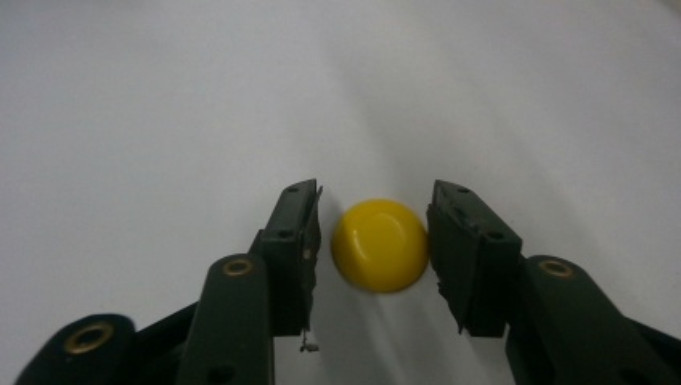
[request] Is the small yellow ball at column 379, row 244 nearer the camera than pixel column 593, row 61, or is it the reverse?
[reply] the small yellow ball at column 379, row 244
[request] What distance separates pixel column 114, row 34 from the camera (inches)?
[reply] 5.8 inches
[request] I need to know if pixel column 230, row 111 is closer than 12 inches to the camera.
[reply] yes
[request] Which sits in front relative to the camera, pixel column 198, row 82 or pixel column 362, row 263?
[reply] pixel column 362, row 263
[request] Estimate depth: pixel column 243, row 249. In inches, please.
[reply] 4.2 inches
